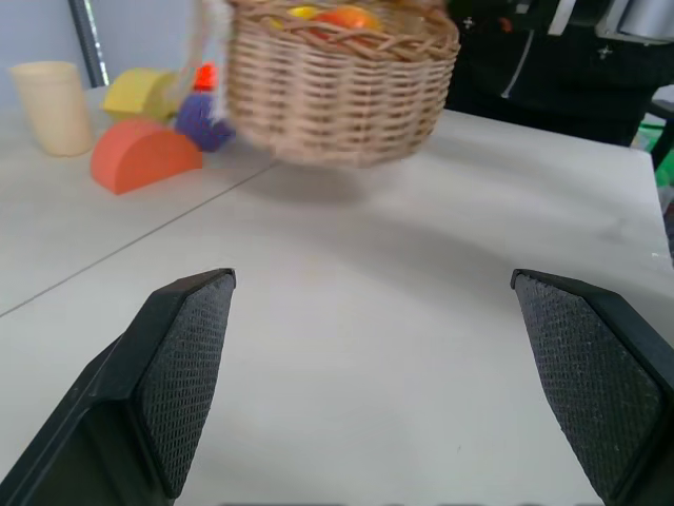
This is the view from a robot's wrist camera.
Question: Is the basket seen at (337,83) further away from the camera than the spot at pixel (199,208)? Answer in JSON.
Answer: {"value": false}

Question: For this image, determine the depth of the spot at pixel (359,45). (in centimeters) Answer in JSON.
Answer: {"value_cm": 25.0}

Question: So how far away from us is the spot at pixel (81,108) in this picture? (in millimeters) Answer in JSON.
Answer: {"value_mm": 448}

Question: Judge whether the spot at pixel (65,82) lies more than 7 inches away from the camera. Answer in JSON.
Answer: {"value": true}

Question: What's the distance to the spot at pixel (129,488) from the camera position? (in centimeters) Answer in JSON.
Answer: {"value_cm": 6.0}

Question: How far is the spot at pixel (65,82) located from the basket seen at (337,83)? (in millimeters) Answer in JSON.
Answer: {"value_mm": 333}

